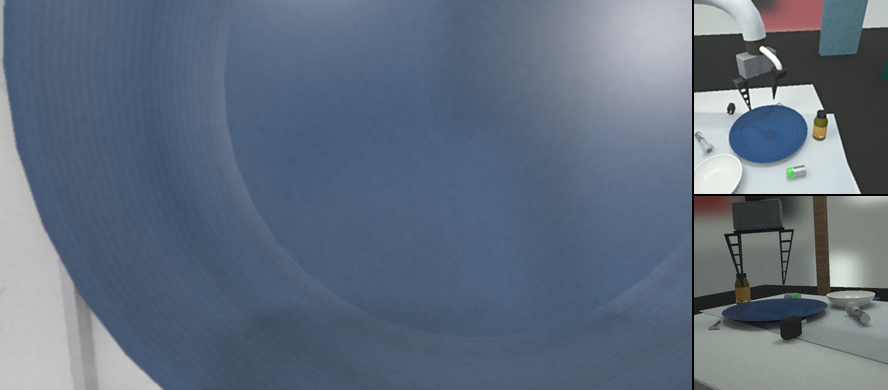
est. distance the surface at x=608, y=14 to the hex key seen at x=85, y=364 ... 19.9 cm
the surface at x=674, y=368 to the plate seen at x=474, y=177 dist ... 9.0 cm
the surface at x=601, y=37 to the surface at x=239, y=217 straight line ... 12.0 cm
